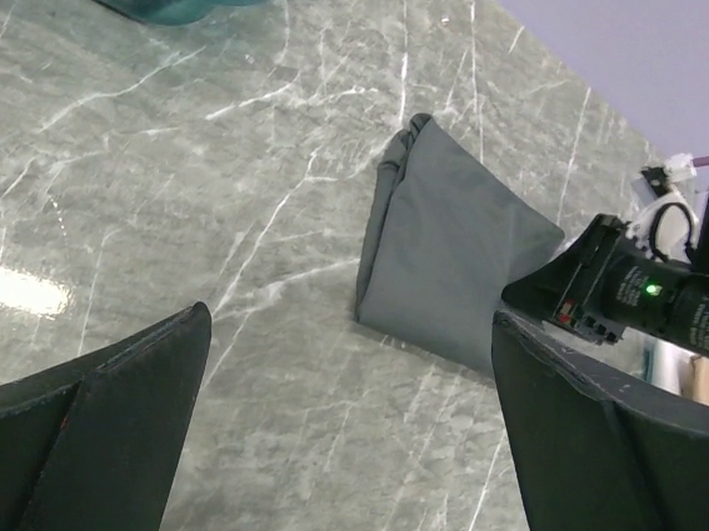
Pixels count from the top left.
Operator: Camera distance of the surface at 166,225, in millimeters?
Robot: about 316 mm
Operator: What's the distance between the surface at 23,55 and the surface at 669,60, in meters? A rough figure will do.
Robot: about 0.70 m
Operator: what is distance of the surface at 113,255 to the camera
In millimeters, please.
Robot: about 295 mm
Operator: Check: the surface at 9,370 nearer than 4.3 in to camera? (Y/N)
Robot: N
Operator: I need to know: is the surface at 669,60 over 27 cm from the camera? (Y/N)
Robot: Y
